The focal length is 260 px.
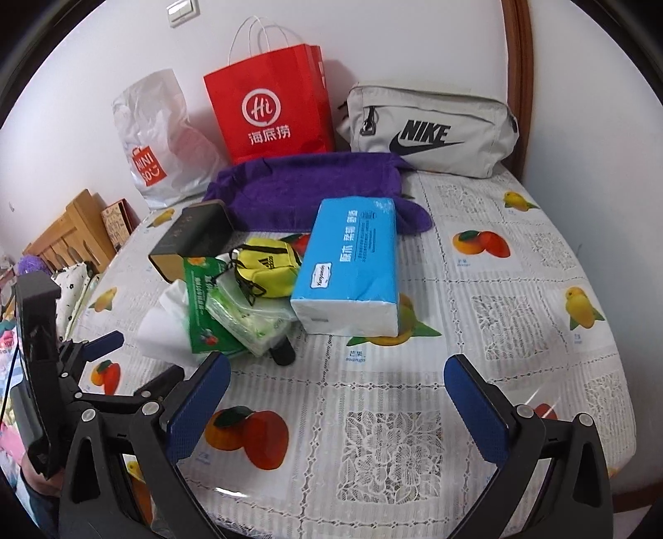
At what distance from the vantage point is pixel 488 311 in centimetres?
23.0

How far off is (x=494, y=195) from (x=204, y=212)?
0.478 meters

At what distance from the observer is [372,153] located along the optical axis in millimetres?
440

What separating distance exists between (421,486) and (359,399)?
9.1cm

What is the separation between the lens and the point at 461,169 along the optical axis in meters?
0.414

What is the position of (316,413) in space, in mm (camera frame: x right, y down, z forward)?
(-17, 109, 191)

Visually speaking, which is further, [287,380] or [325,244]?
[325,244]

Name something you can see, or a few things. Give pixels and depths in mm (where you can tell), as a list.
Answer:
- white foam block (158, 332): 208 mm
- clear tissue packet (249, 319)
- small yellow pouch (267, 265)
- blue tissue pack (352, 265): 217 mm
- purple towel (306, 186): 442 mm
- green bag (200, 309): 223 mm

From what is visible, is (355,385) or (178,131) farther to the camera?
(178,131)

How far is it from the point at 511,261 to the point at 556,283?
7.2 centimetres

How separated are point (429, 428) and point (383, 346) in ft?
0.282

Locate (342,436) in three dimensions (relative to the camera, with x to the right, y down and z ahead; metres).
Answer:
(0.005, 0.121, 0.175)

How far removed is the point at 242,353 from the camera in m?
0.231

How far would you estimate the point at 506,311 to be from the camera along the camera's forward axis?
225 mm

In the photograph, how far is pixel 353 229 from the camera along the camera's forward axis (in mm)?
249

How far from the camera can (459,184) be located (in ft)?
1.319

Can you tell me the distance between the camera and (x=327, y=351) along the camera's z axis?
0.229m

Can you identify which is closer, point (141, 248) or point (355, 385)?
point (355, 385)
